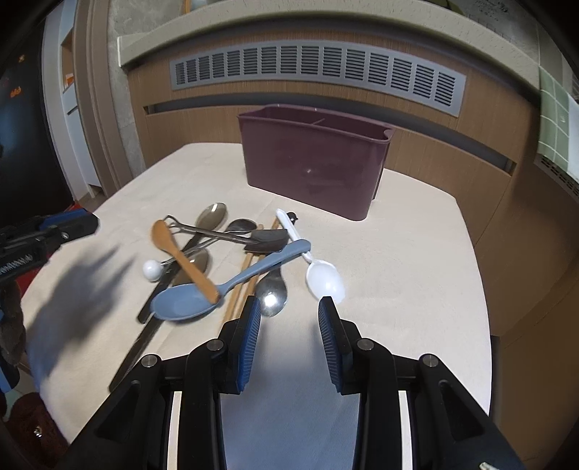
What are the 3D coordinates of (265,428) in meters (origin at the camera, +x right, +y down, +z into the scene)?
(-0.015, 0.123, 0.111)

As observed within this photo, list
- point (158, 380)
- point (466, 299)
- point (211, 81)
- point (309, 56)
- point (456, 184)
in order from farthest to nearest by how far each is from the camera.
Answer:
point (211, 81), point (456, 184), point (309, 56), point (466, 299), point (158, 380)

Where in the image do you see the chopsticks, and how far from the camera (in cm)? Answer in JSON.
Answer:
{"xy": [241, 289], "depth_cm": 19.2}

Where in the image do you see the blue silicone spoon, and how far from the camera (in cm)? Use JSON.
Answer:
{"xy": [188, 304], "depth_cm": 16.8}

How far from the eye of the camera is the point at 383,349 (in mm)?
72

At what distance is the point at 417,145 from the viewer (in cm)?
30.9

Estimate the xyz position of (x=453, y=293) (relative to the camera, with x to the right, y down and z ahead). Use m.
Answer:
(0.175, 0.051, 0.184)

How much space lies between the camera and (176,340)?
0.153m

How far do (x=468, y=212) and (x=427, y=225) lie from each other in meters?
0.188

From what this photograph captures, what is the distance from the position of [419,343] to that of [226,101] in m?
0.515

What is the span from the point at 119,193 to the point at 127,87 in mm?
398

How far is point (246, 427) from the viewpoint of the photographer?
11.1cm

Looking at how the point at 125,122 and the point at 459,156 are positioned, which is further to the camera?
the point at 125,122

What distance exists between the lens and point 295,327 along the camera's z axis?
168 mm

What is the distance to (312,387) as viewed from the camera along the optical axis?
13.3cm

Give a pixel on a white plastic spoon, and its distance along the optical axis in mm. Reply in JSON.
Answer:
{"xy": [324, 278], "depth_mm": 195}

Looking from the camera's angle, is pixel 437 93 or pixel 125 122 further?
pixel 125 122

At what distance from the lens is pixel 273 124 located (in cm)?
22.8

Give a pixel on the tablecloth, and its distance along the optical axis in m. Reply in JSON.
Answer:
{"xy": [398, 253], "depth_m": 0.224}

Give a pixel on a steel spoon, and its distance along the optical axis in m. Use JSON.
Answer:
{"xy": [272, 291], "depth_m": 0.187}

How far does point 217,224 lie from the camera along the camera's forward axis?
0.813 feet

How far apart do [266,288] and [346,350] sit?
12.1 cm
